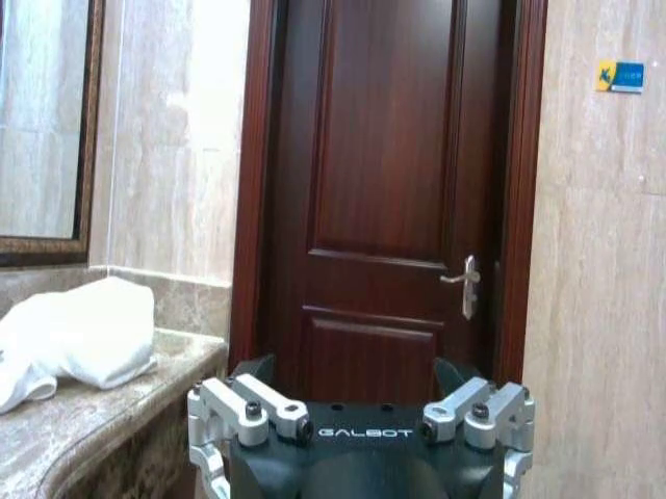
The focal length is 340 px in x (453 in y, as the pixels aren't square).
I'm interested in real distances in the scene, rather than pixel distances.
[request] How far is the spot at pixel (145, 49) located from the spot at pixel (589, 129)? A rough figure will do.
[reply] 127 centimeters
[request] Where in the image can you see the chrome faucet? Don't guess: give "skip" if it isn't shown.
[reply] skip
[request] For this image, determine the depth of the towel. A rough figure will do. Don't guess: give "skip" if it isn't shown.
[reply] 58 centimeters
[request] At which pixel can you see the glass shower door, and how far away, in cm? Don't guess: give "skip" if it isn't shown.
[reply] skip
